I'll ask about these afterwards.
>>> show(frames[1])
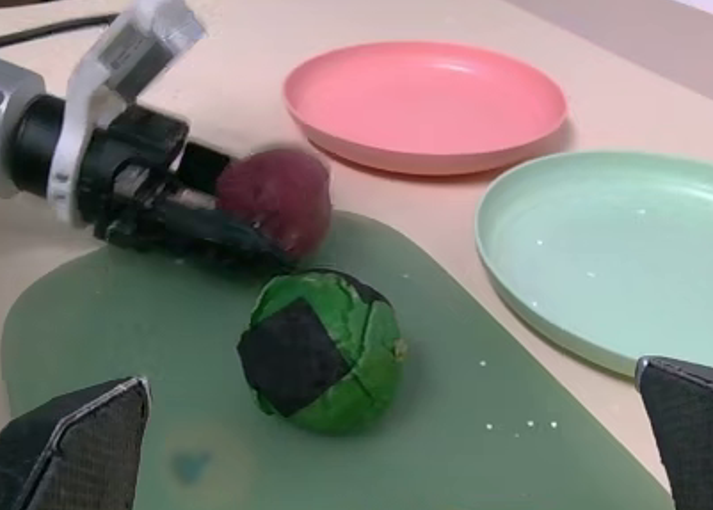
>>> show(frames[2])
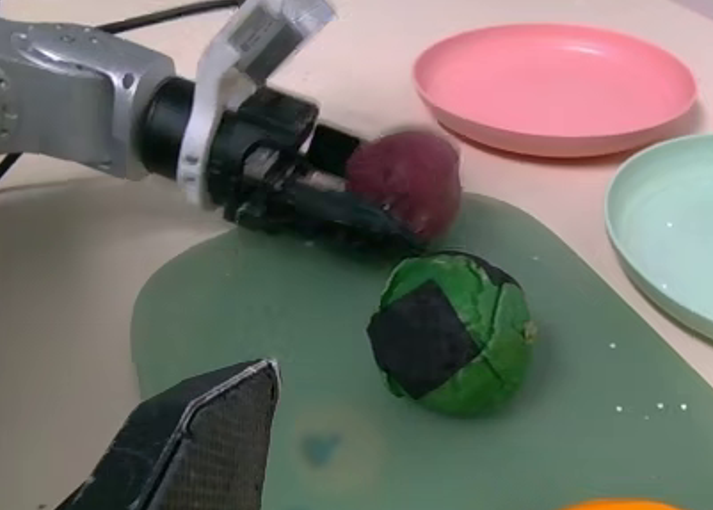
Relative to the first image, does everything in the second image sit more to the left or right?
right
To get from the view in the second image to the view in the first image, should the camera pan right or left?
right
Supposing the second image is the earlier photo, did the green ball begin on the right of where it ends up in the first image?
yes
